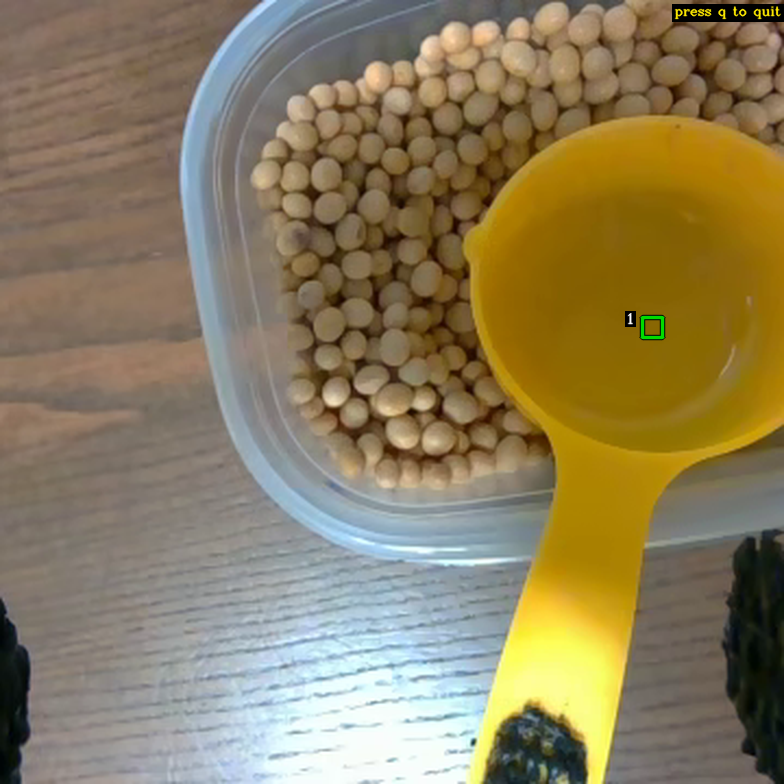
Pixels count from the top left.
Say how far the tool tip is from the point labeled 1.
Approx. 0.094 m.
